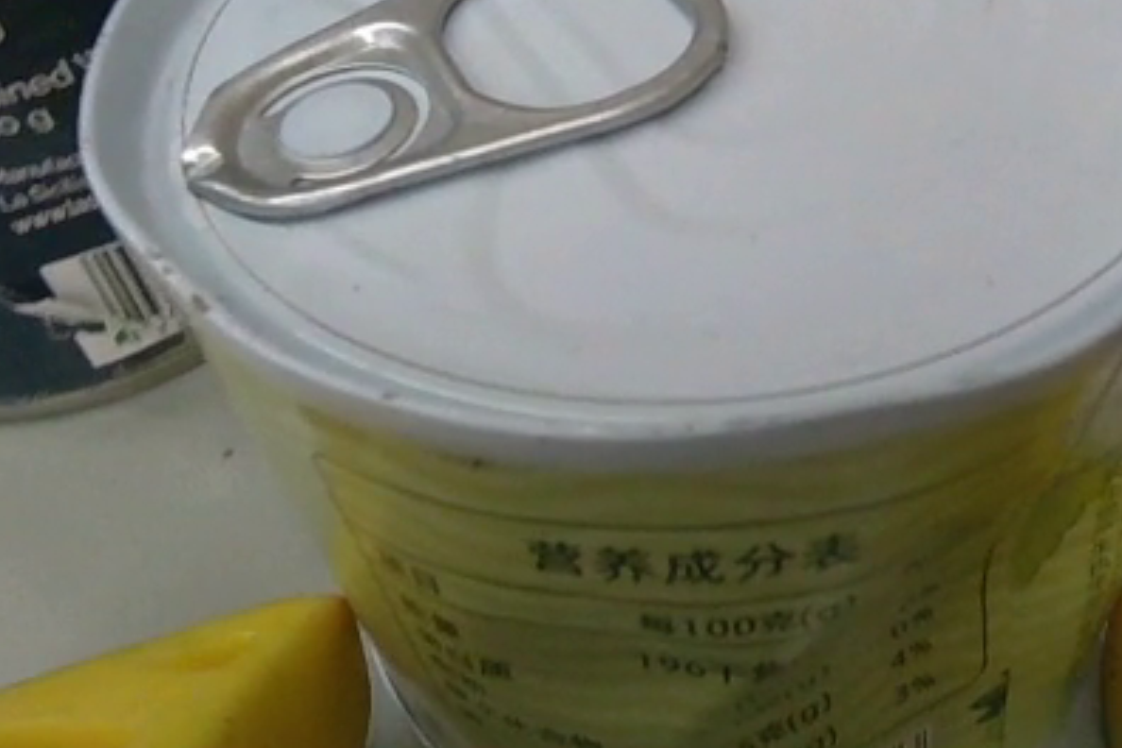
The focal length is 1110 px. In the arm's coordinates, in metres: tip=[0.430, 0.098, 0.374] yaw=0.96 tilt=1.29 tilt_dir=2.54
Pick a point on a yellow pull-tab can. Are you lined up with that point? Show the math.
Yellow pull-tab can: pixel (715, 165)
Where the gripper would land if lowered vertically: (736, 644)
Error right in the picture ≈ 0.000 m
Error up in the picture ≈ 0.003 m
Picture right, in the arm's axes = (cos(yaw), sin(yaw)) = (cos(0.96), sin(0.96)) = (0.574, 0.819)
Picture up, in the arm's axes = (-sin(yaw), cos(yaw)) = (-0.819, 0.574)
Move = error right * picture right + error up * picture up = 0.000 * (0.574, 0.819) + 0.003 * (-0.819, 0.574) = (-0.002, 0.002) m
Goal = tip + move = (0.430, 0.098) + (-0.002, 0.002) = (0.428, 0.100) m
Distance to move = sqrt((-0.002)^2 + 0.002^2) = 0.003 m
Lined up (within 0.02 m)? 0.003 < 0.02, so yes
